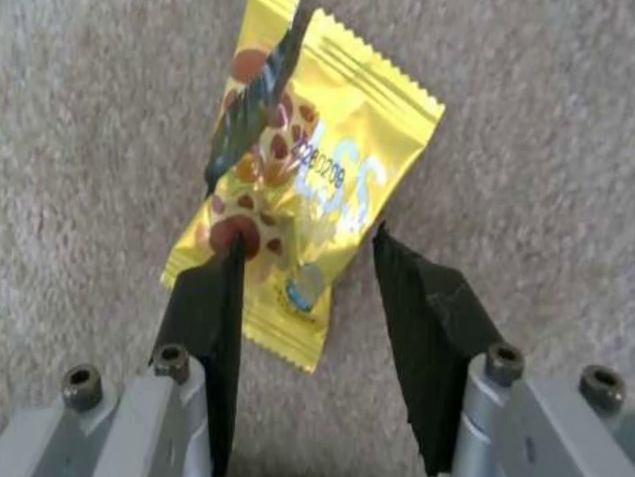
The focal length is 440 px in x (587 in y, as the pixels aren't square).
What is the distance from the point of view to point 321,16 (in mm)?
121

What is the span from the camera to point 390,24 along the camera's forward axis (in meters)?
0.131

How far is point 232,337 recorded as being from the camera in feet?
0.337

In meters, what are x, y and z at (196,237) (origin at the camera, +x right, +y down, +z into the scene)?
(-0.035, 0.000, 0.127)

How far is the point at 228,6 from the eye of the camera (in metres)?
0.137

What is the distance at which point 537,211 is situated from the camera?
137mm

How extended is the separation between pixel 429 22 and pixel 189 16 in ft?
0.240

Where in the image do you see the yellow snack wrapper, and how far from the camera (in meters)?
(300, 208), 0.128 meters

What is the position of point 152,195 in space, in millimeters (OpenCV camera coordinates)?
(-60, -12, 157)

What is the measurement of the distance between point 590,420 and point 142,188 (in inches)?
5.55

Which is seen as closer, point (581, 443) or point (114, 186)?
point (581, 443)

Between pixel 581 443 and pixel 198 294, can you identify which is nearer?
pixel 581 443

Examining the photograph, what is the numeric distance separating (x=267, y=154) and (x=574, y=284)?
0.317 ft

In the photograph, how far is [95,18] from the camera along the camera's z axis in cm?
14.6

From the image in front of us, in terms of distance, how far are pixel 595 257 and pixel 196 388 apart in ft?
0.393

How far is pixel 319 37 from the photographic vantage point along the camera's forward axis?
118mm

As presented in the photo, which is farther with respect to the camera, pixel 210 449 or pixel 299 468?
pixel 299 468

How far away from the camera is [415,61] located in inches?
5.22
